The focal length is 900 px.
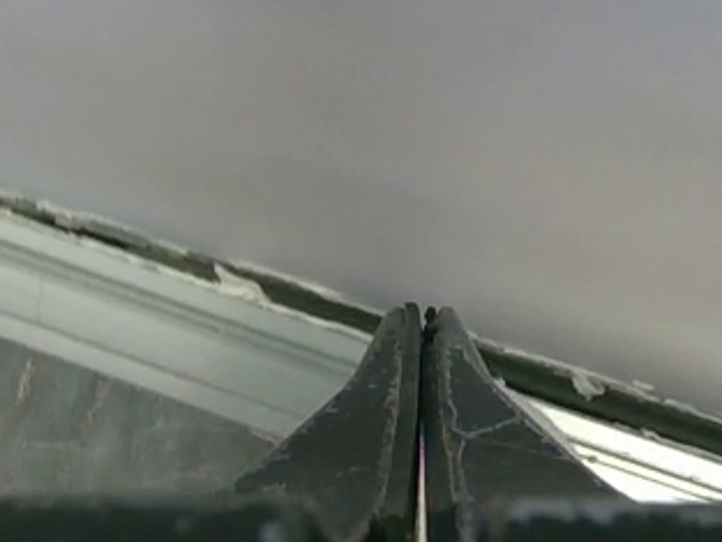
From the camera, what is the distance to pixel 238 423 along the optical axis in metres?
0.32

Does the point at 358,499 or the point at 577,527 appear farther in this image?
the point at 358,499

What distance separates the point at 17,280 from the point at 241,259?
0.10 meters

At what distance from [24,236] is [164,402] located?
11.8 cm

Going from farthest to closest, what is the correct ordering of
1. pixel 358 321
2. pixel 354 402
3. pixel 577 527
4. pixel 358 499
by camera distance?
pixel 358 321
pixel 354 402
pixel 358 499
pixel 577 527

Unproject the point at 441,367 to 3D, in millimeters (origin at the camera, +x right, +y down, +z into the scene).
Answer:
(10, 12, 114)

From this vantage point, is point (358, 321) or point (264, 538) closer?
point (264, 538)

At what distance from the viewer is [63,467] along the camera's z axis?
318 mm

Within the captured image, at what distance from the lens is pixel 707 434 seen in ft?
1.19

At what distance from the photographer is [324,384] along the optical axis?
0.37 m

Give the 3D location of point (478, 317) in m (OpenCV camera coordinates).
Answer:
(0.045, 0.017, 0.341)

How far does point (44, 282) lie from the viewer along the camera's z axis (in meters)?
0.39

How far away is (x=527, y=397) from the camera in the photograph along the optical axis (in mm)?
369

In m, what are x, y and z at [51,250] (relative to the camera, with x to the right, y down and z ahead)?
(-0.129, -0.009, 0.390)

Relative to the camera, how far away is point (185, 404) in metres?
0.32

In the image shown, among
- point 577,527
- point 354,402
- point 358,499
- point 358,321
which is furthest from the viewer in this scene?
point 358,321

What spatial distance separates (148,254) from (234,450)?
0.11 metres

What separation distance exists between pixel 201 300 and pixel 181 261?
2.2 centimetres

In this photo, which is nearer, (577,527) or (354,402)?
(577,527)

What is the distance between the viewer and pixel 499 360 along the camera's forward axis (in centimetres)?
37.6

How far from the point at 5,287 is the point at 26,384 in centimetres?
7.2

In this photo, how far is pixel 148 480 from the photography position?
0.32 metres

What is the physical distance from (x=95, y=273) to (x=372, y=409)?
307 millimetres
